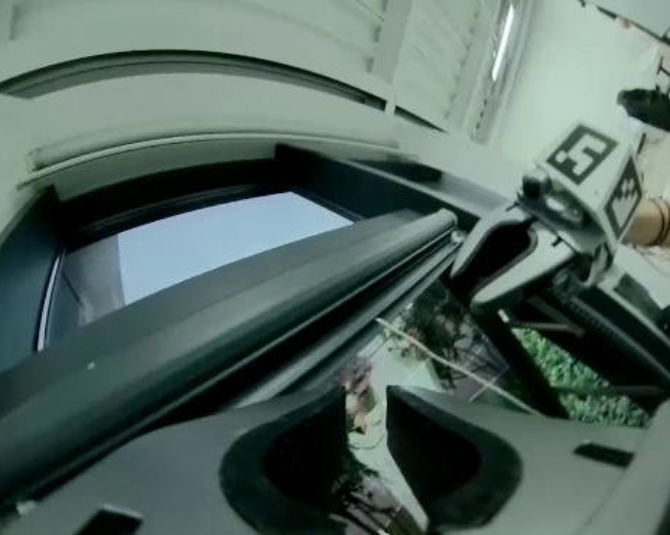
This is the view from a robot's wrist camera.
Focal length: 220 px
Distance of the surface at (402, 144) from the lens?
48.9 inches
what depth is the surface at (416, 192) at
19.6 inches
Which one is farther, camera-wise: the surface at (381, 97) or the surface at (298, 147)?
The surface at (381, 97)
Can you tell how far the surface at (410, 403) is from the camera?
3.0 inches
Going by depth from the camera, is the surface at (534, 222) the nearer one relative to the surface at (302, 245)? Answer yes or no.
Yes
Next, the distance between the surface at (410, 403) and the surface at (298, 147).
32.7 inches
